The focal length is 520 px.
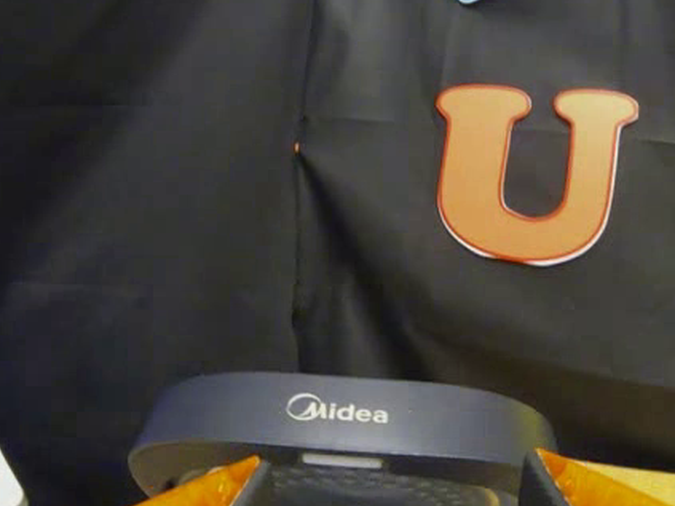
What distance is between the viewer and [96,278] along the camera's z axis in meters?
0.81

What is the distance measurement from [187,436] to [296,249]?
0.85 m

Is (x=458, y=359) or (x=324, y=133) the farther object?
(x=324, y=133)

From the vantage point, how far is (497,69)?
740 millimetres

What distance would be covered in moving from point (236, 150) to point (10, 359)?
60.8 cm

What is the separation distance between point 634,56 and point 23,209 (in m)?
0.99

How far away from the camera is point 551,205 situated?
0.68m

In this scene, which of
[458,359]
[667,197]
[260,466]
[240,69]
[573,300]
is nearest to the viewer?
[260,466]

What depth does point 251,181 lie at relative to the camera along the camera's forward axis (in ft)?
3.10

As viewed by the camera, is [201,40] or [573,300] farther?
[201,40]

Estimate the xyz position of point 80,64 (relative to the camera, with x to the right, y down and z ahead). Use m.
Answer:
(-0.441, -0.350, 0.715)

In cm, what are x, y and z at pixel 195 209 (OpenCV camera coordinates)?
(-26.0, -8.7, 89.2)

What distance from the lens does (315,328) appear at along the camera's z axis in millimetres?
991

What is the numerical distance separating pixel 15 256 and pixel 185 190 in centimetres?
33.9

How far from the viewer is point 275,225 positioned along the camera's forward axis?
0.98 metres

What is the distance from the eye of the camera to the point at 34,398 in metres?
0.77

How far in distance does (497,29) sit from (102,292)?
33.17 inches

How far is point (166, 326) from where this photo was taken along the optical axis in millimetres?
886

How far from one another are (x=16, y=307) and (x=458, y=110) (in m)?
0.84

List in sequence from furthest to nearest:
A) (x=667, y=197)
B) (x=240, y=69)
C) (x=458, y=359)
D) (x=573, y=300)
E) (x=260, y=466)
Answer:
(x=240, y=69) > (x=458, y=359) > (x=573, y=300) > (x=667, y=197) > (x=260, y=466)

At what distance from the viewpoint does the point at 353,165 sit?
2.940 ft

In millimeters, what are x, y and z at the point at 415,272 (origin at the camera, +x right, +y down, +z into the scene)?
(125, 35, 801)

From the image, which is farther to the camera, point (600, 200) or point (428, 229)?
point (428, 229)
